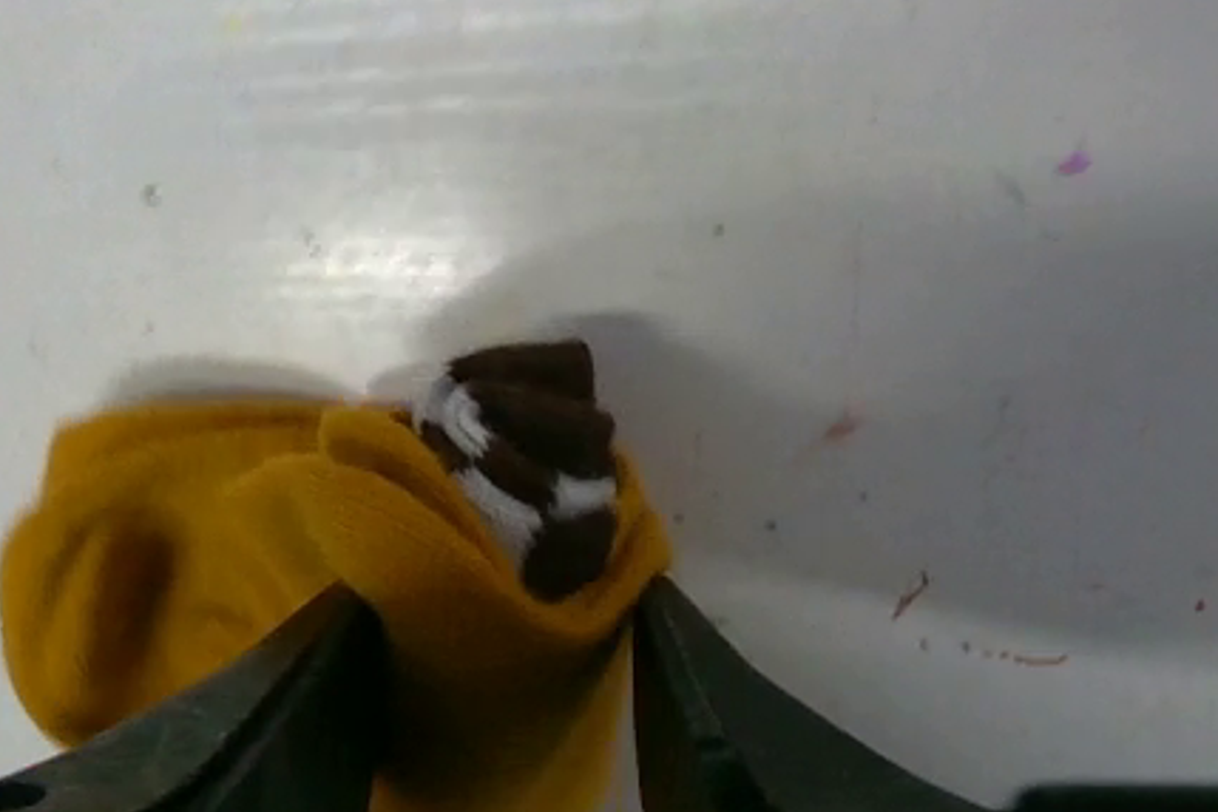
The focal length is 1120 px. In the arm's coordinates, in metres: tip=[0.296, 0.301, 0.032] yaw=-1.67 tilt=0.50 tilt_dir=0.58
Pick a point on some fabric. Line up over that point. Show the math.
Fabric: at (188, 523)
Spot straight below the gripper: (508, 600)
Offset right in the picture ≈ -0.057 m
Offset up in the picture ≈ -0.003 m
Picture right, in the arm's axes = (cos(yaw), sin(yaw)) = (cos(-1.67), sin(-1.67)) = (-0.099, -0.995)
Picture up, in the arm's axes = (-sin(yaw), cos(yaw)) = (0.995, -0.099)
Move = offset right · picture right + offset up · picture up = -0.057 · (-0.099, -0.995) + (-0.003) · (0.995, -0.099) = (0.003, 0.057) m
Goal = tip + move = (0.296, 0.301) + (0.003, 0.057) = (0.299, 0.358) m
Distance to move = √(0.003² + 0.057²) = 0.057 m
Lined up before moving (within 0.02 m)? 0.057 ≥ 0.02, so no
